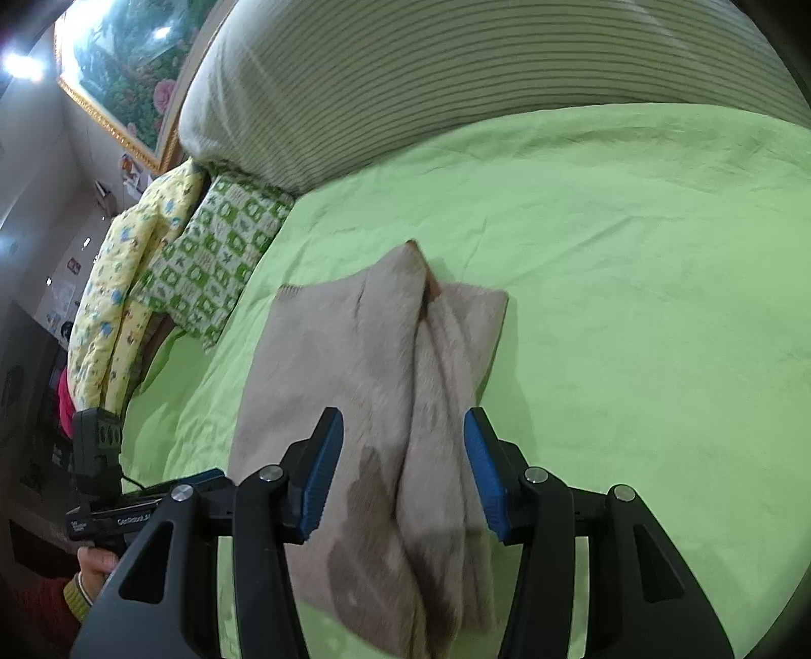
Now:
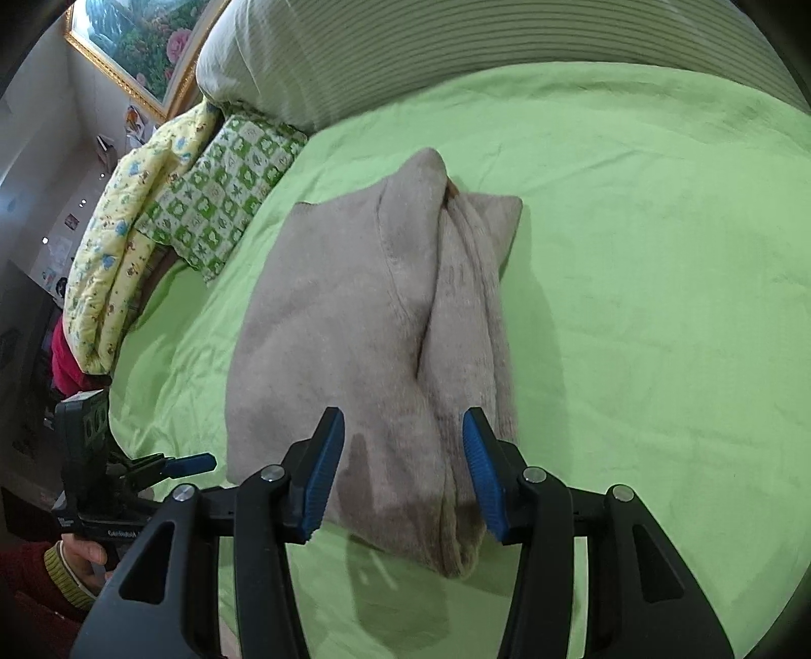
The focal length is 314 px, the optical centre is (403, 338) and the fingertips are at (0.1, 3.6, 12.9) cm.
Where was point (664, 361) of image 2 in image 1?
[651, 469]
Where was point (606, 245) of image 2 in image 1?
[597, 344]
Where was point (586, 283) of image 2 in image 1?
[572, 392]
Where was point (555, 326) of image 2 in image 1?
[537, 444]
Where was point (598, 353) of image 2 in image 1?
[581, 466]
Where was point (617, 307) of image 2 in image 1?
[604, 417]
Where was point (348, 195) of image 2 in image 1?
[330, 283]
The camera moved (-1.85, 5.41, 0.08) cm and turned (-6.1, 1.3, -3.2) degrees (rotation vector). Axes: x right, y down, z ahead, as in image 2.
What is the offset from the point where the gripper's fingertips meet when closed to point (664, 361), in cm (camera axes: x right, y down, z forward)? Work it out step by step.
Same point in image 1: (651, 469)
Lens distortion: too large to triangulate
Estimated depth ≈ 13.2 cm
Right of the camera ≈ 14.8 cm
Down from the camera ≈ 1.3 cm
Offset = (right, down, depth) - fingertips = (14.8, 1.3, 13.2) - (0.1, 3.6, 12.9) = (14.7, -2.3, 0.3) cm
Is that point where the fingertips would close? no
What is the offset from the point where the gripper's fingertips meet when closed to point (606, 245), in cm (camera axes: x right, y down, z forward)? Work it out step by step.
Same point in image 1: (597, 344)
Lens distortion: too large to triangulate
Estimated depth ≈ 17.0 cm
Right of the camera ≈ 13.5 cm
Down from the camera ≈ -6.2 cm
Offset = (right, down, depth) - fingertips = (13.5, -6.2, 17.0) - (0.1, 3.6, 12.9) = (13.4, -9.8, 4.1) cm
Is that point where the fingertips would close? no
